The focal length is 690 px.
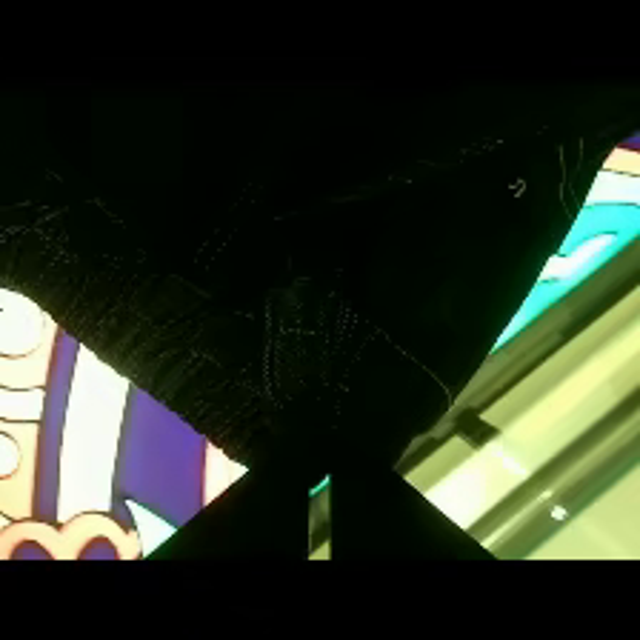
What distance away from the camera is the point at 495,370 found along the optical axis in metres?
0.28

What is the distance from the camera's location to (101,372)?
26.7 centimetres

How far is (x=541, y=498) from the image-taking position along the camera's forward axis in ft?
0.92

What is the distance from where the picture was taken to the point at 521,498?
28.0 cm
